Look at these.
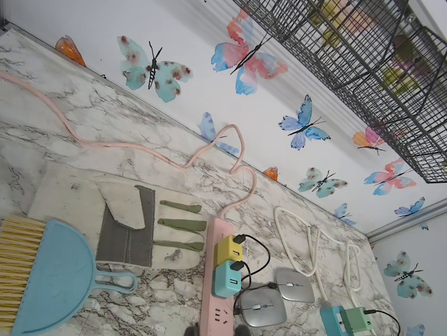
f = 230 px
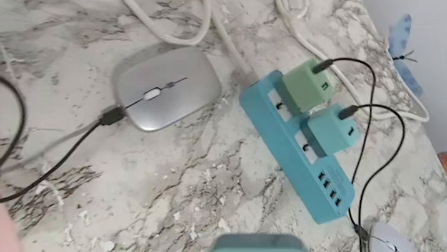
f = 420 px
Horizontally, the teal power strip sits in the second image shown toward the right.
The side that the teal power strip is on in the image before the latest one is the right.
